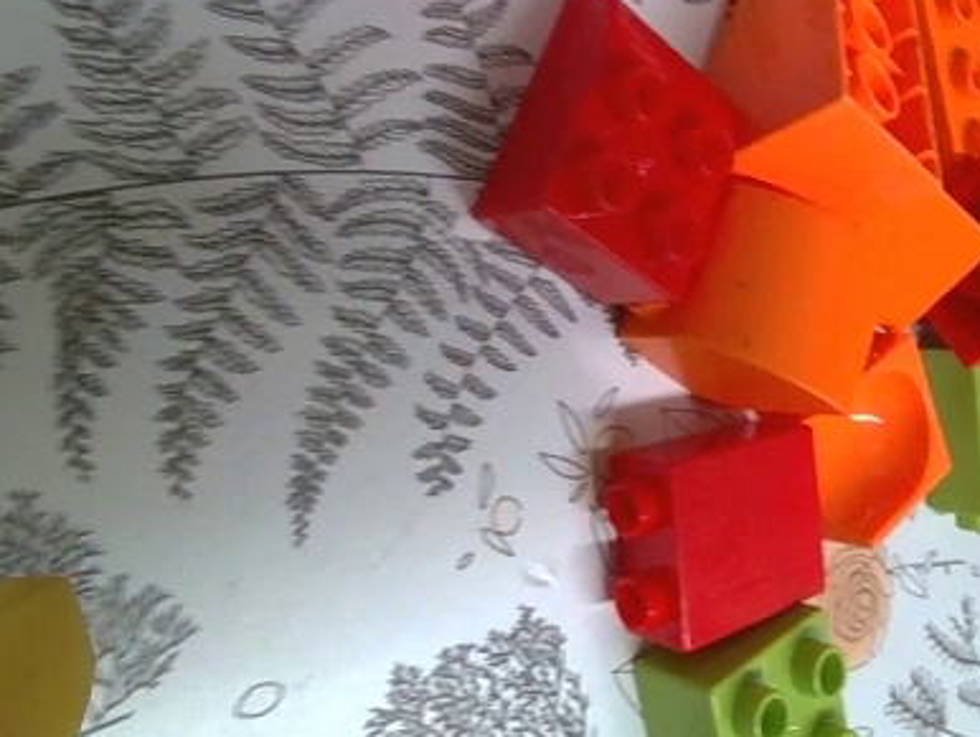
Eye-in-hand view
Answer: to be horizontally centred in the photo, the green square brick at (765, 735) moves left.
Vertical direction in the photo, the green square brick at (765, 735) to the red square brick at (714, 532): up.
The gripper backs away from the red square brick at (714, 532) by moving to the left.
